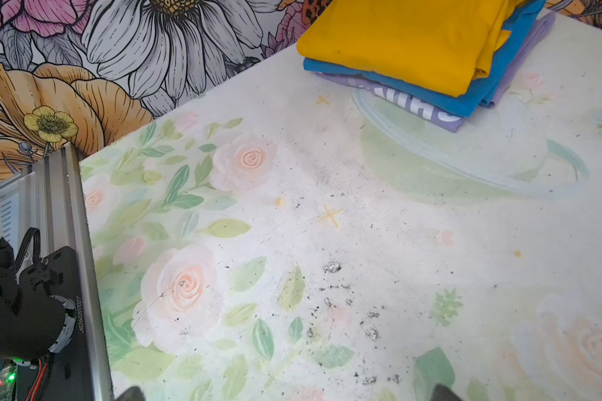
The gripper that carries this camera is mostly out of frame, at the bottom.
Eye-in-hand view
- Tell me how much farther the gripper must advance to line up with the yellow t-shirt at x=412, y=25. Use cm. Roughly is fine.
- 34 cm
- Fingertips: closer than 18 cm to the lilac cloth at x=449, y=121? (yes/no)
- no
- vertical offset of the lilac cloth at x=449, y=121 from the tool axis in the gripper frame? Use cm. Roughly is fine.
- 5 cm up
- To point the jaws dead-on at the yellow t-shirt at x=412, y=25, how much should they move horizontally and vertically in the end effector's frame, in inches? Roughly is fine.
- 6 in right; 6 in up
